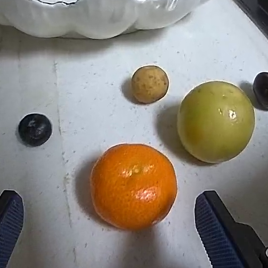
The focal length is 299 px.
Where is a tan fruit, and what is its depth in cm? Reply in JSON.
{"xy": [149, 83], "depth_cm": 19.5}
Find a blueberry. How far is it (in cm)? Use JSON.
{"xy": [34, 129], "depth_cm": 18.4}
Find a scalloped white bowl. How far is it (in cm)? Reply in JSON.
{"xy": [93, 15], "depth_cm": 19.1}
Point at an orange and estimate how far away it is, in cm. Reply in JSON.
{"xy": [133, 192], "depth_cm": 13.4}
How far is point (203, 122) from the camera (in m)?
0.16
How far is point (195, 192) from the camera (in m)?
0.17
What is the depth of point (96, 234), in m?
0.15
